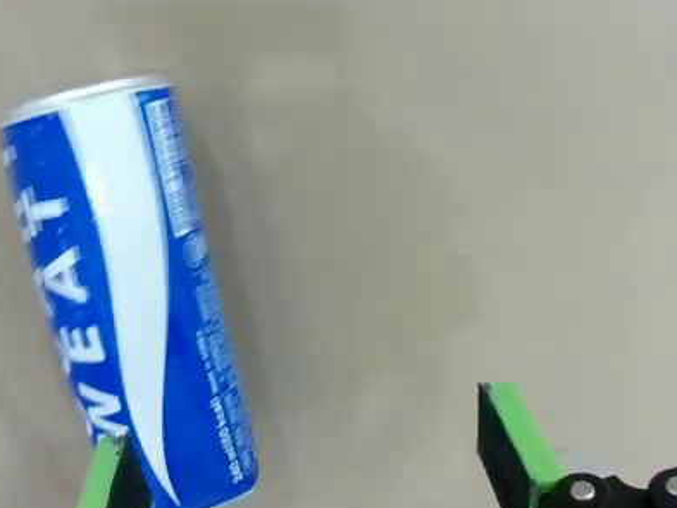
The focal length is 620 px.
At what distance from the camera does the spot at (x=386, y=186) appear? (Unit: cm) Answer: Looks like 22.1 cm.
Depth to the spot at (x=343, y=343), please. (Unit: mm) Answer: Depth: 231 mm.
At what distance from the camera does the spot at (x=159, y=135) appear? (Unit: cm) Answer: It's about 15.8 cm away.
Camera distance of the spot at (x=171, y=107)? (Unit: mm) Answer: 165 mm.
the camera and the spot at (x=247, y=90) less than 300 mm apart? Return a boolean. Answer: True
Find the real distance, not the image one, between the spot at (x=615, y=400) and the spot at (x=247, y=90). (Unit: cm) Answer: roughly 21.2 cm
